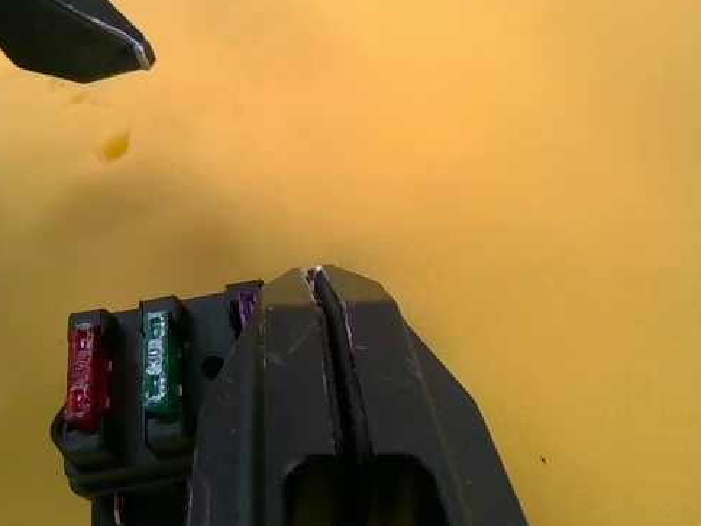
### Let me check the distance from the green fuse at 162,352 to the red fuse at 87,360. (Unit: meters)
approx 0.017 meters

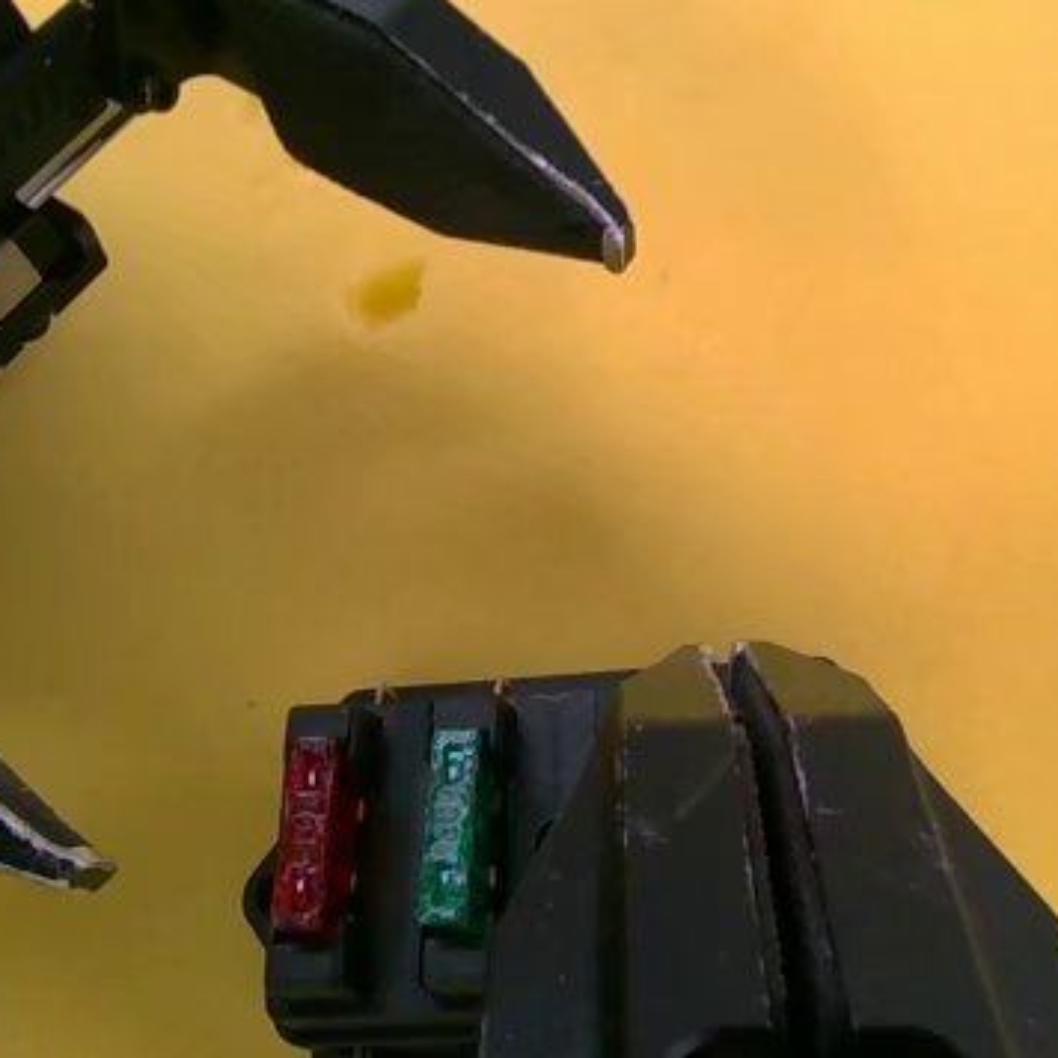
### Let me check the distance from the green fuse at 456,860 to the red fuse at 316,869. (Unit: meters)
approx 0.014 meters

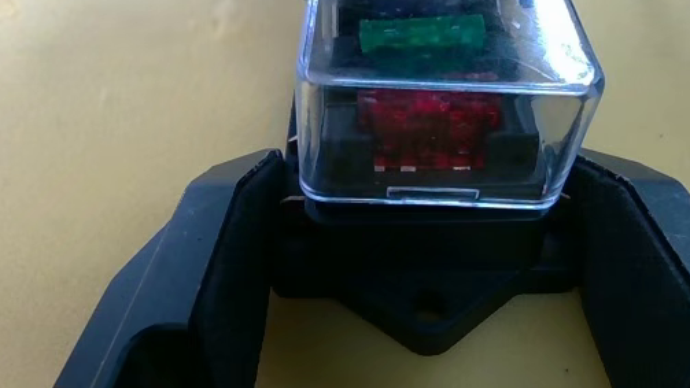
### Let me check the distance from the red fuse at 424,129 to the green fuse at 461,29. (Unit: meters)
approx 0.018 meters

